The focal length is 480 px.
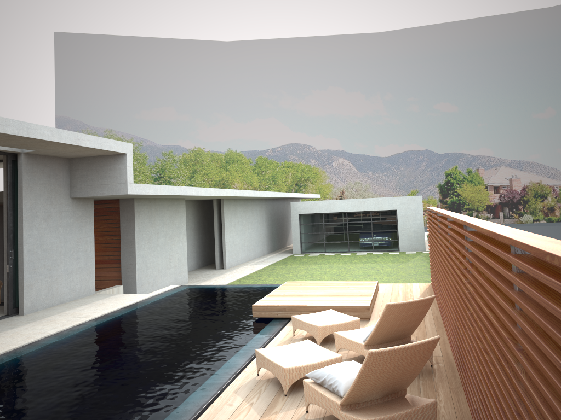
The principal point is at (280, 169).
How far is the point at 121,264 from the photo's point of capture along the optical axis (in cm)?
1380

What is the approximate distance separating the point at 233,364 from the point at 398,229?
64.6ft

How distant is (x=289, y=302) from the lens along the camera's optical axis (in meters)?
8.46

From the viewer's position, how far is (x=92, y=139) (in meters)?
9.72

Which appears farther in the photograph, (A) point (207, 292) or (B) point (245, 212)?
(B) point (245, 212)

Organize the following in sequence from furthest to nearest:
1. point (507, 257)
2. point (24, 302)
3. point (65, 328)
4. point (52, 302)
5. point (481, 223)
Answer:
1. point (52, 302)
2. point (24, 302)
3. point (65, 328)
4. point (481, 223)
5. point (507, 257)

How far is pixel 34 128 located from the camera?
322 inches

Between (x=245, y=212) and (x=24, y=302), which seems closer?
(x=24, y=302)

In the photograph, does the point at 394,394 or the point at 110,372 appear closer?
the point at 394,394

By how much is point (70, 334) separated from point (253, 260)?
1604 cm

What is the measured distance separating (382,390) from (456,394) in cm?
121

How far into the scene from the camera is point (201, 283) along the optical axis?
16752 millimetres

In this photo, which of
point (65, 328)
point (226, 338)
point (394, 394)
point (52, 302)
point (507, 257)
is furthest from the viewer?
point (52, 302)

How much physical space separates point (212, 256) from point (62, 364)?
16.5 meters

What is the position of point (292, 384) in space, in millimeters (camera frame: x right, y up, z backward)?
(120, -2191, -4932)

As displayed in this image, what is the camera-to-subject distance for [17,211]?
9.94 meters

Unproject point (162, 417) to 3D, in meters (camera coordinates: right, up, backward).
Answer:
(-1.11, -2.34, -4.55)

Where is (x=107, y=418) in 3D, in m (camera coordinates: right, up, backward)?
(-1.64, -2.37, -4.59)

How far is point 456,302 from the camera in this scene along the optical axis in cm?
524

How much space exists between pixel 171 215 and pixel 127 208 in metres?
2.29

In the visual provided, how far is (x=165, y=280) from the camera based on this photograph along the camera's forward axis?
15.3 metres

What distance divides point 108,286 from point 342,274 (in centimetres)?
795

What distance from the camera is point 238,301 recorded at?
10080 millimetres
